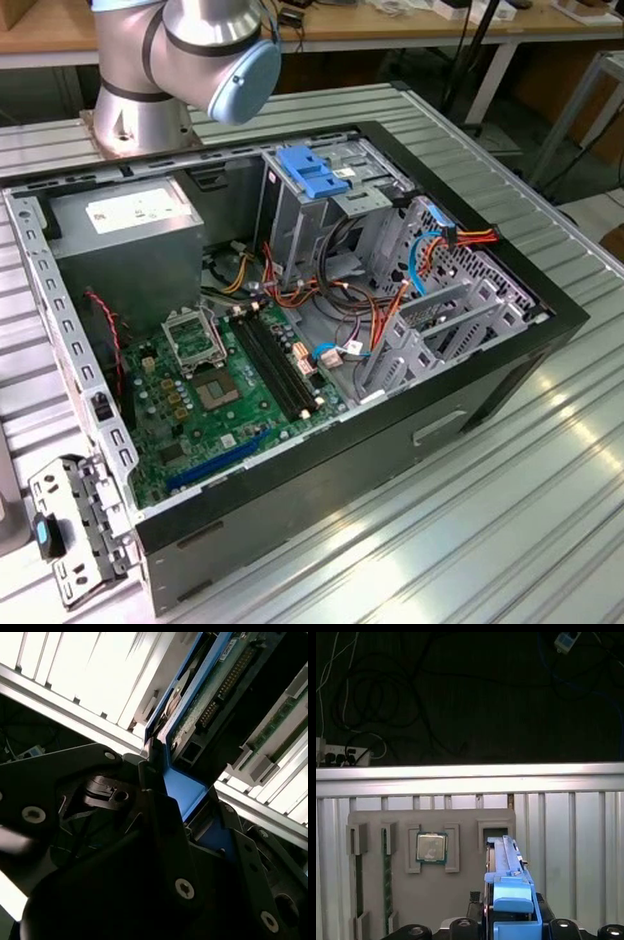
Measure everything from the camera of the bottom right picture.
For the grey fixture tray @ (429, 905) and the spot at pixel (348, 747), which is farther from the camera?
spot at pixel (348, 747)
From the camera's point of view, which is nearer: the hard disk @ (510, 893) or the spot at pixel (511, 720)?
hard disk @ (510, 893)
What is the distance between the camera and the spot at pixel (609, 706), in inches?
45.6
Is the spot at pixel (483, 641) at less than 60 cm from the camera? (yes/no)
No.
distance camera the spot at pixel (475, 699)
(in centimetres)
117.6
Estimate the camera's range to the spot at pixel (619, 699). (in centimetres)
115.8
